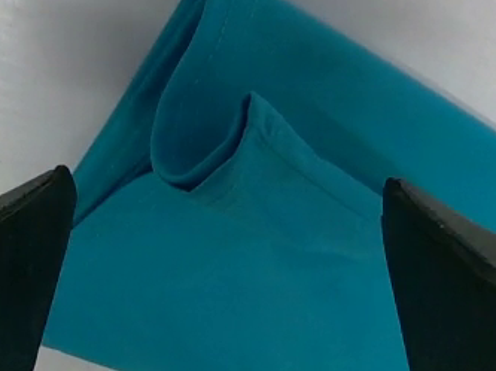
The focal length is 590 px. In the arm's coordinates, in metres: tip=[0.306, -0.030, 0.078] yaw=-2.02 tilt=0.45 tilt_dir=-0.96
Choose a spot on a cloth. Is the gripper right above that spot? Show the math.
Cloth: pixel (224, 279)
Going straight down, the gripper lands at: (193, 86)
Offset right in the picture ~ 0.011 m
Offset up in the picture ~ -0.104 m
Picture right, in the arm's axes = (cos(yaw), sin(yaw)) = (cos(-2.02), sin(-2.02)) = (-0.434, -0.901)
Picture up, in the arm's axes = (-sin(yaw), cos(yaw)) = (0.901, -0.434)
Move = offset right * picture right + offset up * picture up = 0.011 * (-0.434, -0.901) + (-0.104) * (0.901, -0.434) = (-0.098, 0.035) m
New position = tip + move = (0.306, -0.030) + (-0.098, 0.035) = (0.208, 0.005) m
Length of the move = sqrt((-0.098)**2 + 0.035**2) = 0.104 m
Lined up (within 0.02 m)? 0.104 >= 0.02, so no
